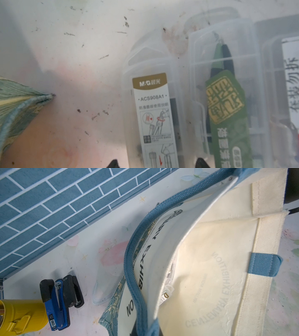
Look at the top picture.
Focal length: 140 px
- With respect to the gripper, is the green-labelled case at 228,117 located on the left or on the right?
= right
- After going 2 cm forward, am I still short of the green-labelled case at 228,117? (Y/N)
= N
